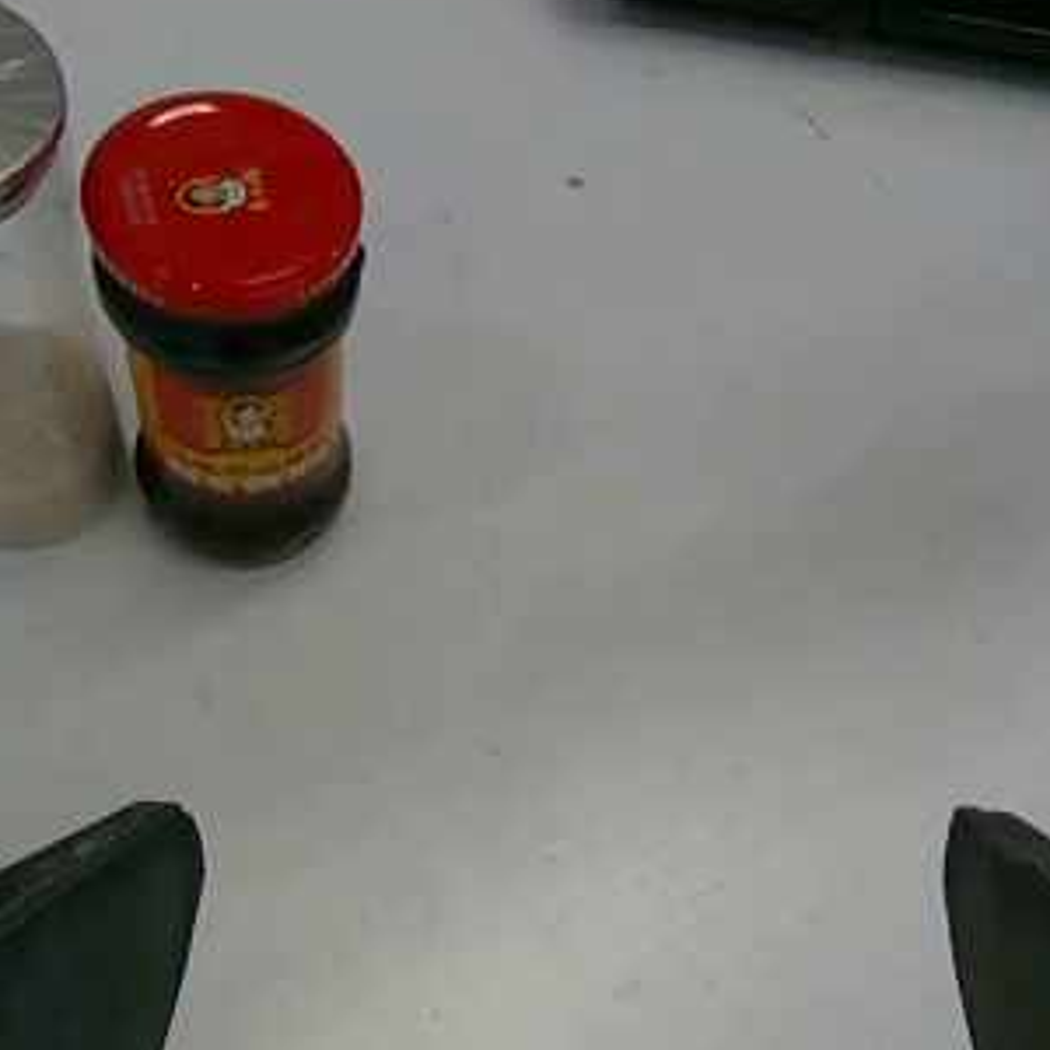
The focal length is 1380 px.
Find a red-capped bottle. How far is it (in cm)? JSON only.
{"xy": [215, 197], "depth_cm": 32.7}
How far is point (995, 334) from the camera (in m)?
0.540
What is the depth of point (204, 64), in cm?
51.9
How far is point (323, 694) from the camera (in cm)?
42.3
